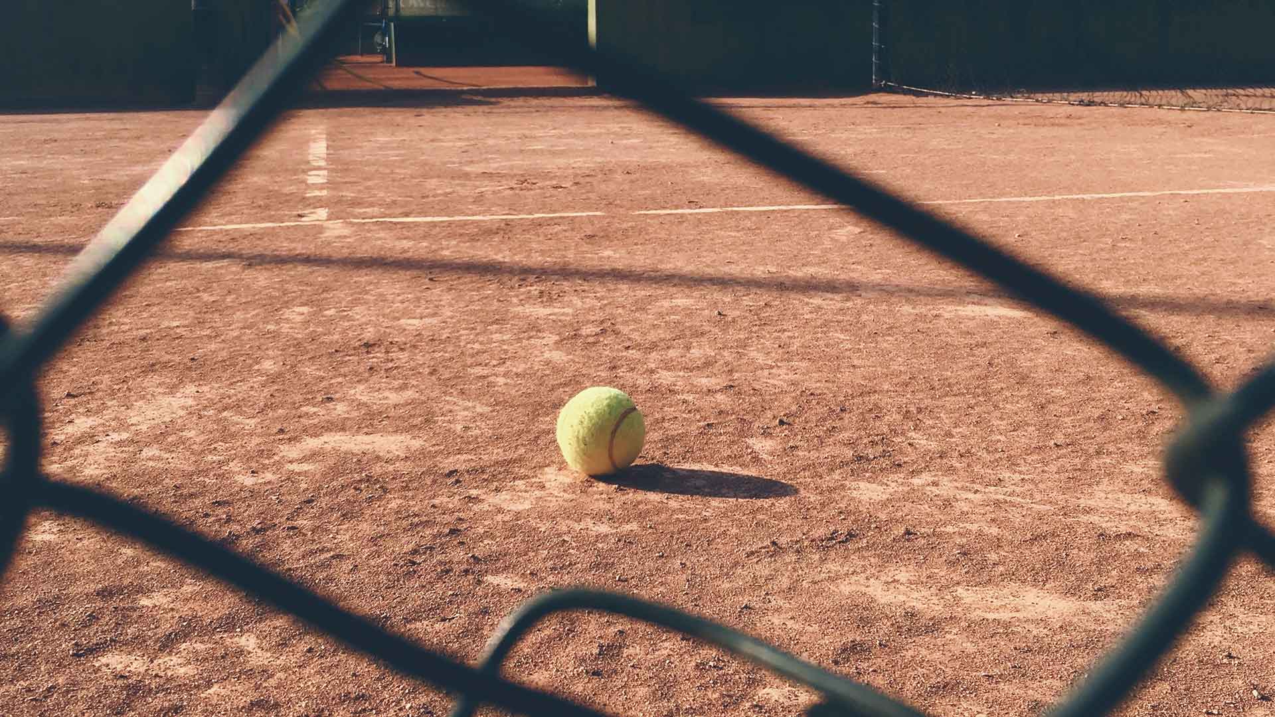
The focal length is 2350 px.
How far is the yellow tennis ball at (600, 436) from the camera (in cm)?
164.3
